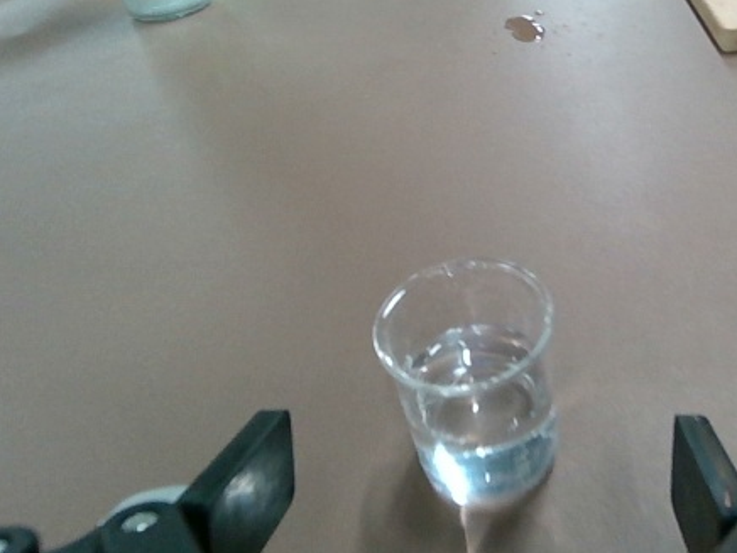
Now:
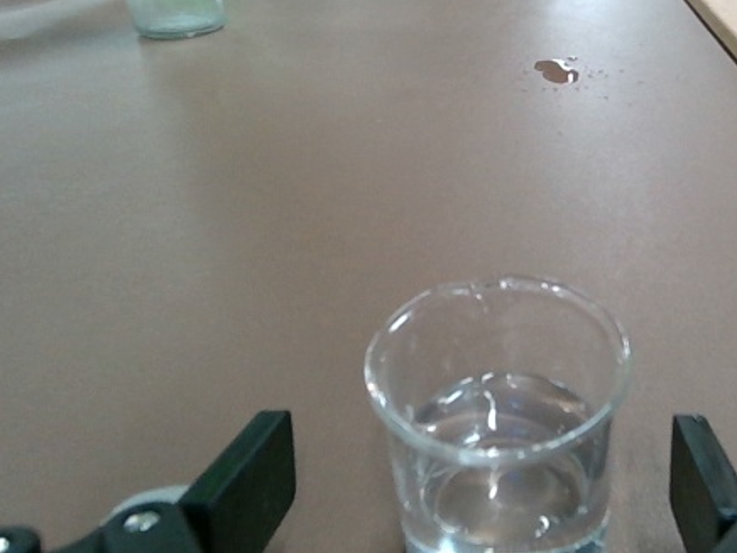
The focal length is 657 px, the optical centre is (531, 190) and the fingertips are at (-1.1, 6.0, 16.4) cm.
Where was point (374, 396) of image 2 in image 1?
[381, 353]
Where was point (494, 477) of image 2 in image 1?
[475, 398]
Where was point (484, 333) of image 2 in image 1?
[457, 299]
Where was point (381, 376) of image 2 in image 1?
[385, 336]
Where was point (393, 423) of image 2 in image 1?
[394, 373]
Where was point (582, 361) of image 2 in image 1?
[523, 310]
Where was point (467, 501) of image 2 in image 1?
[458, 416]
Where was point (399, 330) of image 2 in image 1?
[396, 304]
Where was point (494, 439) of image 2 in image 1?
[471, 371]
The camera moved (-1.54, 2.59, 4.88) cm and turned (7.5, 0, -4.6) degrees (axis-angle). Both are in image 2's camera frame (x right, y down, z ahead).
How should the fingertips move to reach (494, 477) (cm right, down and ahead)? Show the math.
Match in image 1: (475, 398)
Lens distortion: small
With the camera's turn undone = (475, 398) rotated by (-7.5, 0, 4.6) degrees = (451, 492)
Disparity in x = 451 - 494 = -43 px
Pixels from centre = 451 - 531 = -80 px
Depth = (focal length * move right - pixels from centre * move ahead) / disparity = (657 * (-1.54) - (-80) * 4.88) / (-43) = (-1011.78 - (-390.4)) / (-43) = -621.38 / (-43) = 14.5 cm
Right of the camera = (x - centre x) * depth / focal length = (494 - 531) * 14.5 / 657 = -0.8 cm
Down from the camera = (y - centre y) * depth / focal length = (477 - 190) * 14.5 / 657 = 6.3 cm
Offset = (right, down, depth) - fingertips = (-0.8, 6.3, 14.5) - (-1.1, 6.0, 16.4) = (0.3, 0.3, -1.9) cm
Is that point where the fingertips would close? yes
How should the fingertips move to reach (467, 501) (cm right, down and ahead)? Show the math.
Match in image 1: (458, 416)
Lens distortion: small
With the camera's turn undone = (458, 416) rotated by (-7.5, 0, 4.6) degrees = (431, 510)
Disparity in x = 431 - 467 = -36 px
Pixels from centre = 431 - 531 = -100 px
Depth = (focal length * move right - pixels from centre * move ahead) / disparity = (657 * (-1.54) - (-100) * 4.88) / (-36) = (-1011.78 - (-488)) / (-36) = -523.78 / (-36) = 14.5 cm
Right of the camera = (x - centre x) * depth / focal length = (467 - 531) * 14.5 / 657 = -1.4 cm
Down from the camera = (y - centre y) * depth / focal length = (501 - 190) * 14.5 / 657 = 6.9 cm
Offset = (right, down, depth) - fingertips = (-1.4, 6.9, 14.5) - (-1.1, 6.0, 16.4) = (-0.3, 0.9, -1.9) cm
Is that point where the fingertips would close? yes
